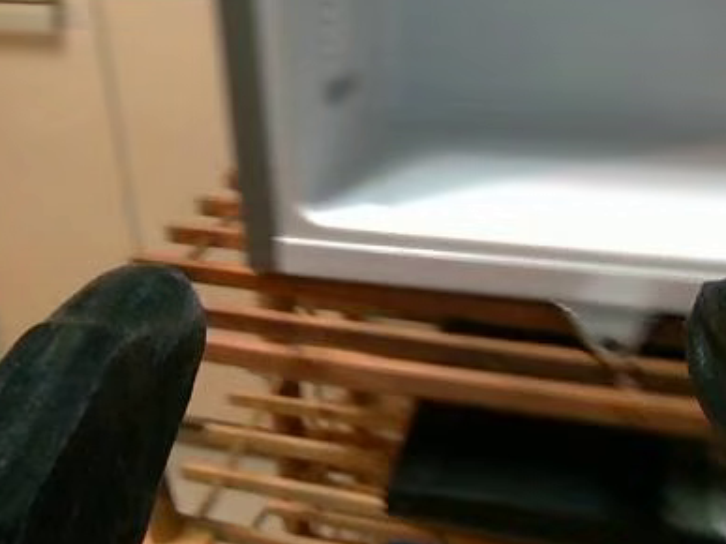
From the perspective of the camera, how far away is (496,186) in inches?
18.83

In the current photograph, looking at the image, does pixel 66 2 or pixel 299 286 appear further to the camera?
pixel 66 2

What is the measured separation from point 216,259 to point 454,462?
0.715 ft

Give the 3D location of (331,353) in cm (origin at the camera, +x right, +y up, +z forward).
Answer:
(-1.6, -4.2, 40.4)

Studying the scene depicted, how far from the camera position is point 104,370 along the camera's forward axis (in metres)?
0.071

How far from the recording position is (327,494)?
0.573 m

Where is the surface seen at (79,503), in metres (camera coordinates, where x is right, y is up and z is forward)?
(-0.024, -0.020, 0.067)

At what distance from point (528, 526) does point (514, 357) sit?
0.159 meters

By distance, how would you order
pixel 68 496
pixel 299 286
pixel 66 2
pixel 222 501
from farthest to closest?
1. pixel 66 2
2. pixel 222 501
3. pixel 299 286
4. pixel 68 496

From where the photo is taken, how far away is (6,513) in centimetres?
5.9

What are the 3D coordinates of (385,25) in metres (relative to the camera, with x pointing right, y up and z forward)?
(0.016, 0.175, 0.532)

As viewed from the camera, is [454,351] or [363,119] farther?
[363,119]

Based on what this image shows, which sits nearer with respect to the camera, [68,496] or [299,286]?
[68,496]

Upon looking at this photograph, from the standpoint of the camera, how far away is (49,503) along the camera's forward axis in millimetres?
63

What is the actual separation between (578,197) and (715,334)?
1.245 feet

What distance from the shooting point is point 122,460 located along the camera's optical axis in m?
0.075

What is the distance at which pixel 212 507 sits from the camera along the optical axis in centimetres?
59.0

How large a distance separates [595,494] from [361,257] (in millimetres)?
225

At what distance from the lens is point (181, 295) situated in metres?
0.093

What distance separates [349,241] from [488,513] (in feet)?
0.680

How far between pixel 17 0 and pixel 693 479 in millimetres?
870

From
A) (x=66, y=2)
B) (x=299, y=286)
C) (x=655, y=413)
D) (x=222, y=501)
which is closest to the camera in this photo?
(x=655, y=413)

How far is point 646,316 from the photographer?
40.1 cm
